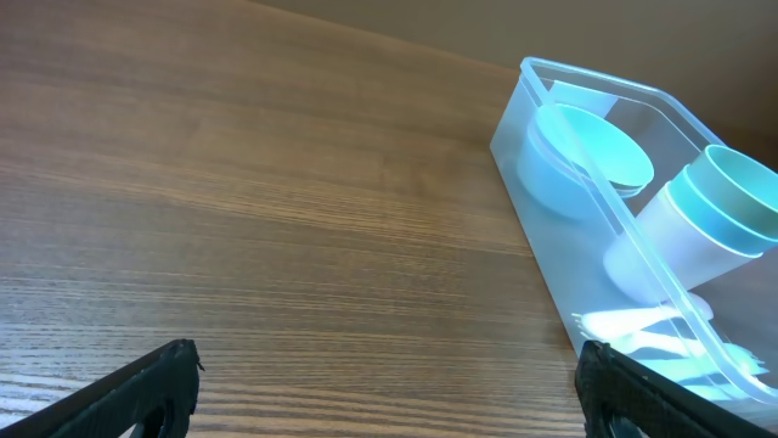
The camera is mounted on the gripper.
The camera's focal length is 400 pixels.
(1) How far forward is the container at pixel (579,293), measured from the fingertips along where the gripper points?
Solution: For the fingertips to be even with the container at pixel (579,293), the arm must advance 16 cm.
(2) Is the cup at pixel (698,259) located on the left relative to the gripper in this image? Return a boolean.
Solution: False
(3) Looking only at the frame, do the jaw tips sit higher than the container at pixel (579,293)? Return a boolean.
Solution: False.
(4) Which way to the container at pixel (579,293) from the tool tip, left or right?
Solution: With respect to the fingers, the container at pixel (579,293) is located on the right.
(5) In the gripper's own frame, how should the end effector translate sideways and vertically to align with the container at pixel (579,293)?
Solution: In gripper coordinates, pointing the fingers straight at the container at pixel (579,293) calls for a shift of 13 cm right and 10 cm down.
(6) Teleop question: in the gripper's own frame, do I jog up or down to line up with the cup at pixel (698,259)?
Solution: In the end effector's frame, pointing straight at the cup at pixel (698,259) requires the gripper to move down.
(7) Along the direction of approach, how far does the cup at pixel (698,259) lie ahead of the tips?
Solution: Only counting the approach direction, the cup at pixel (698,259) is forward of the fingertip plane by 17 cm.
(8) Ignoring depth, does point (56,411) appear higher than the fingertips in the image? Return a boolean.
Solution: False.
